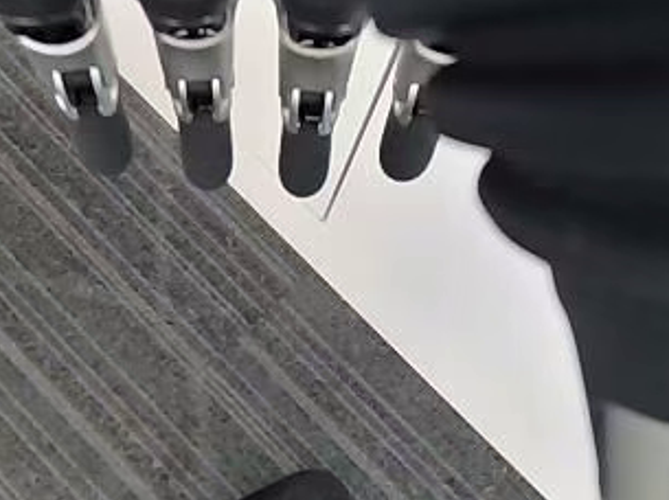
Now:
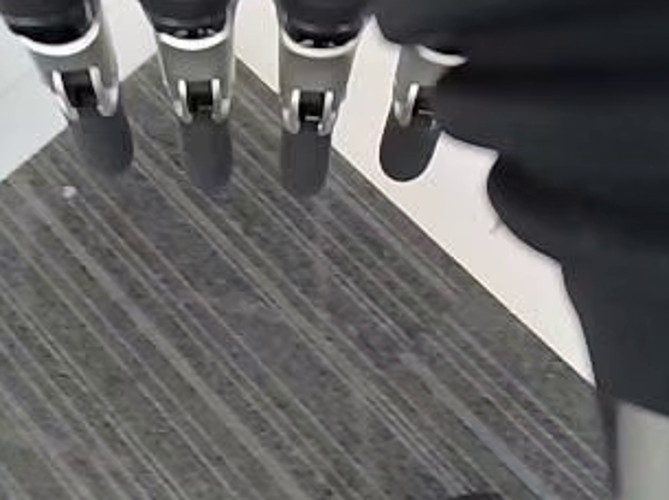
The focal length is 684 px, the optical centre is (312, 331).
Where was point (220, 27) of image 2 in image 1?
on the gripper
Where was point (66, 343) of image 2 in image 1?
out of view
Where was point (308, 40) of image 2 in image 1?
on the gripper
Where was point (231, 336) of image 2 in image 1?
[65, 320]
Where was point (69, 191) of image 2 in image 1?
out of view
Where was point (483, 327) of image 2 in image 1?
[320, 313]
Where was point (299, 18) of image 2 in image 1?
on the gripper
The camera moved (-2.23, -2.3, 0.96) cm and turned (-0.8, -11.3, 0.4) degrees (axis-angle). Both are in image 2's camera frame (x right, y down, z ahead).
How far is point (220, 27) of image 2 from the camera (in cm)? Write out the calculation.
Match in image 1: it moves with the camera, so can't triangulate
Depth ≈ 14.3 cm
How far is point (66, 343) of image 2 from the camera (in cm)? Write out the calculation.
Match in image 1: out of view, so can't triangulate
Depth ≈ 68.0 cm
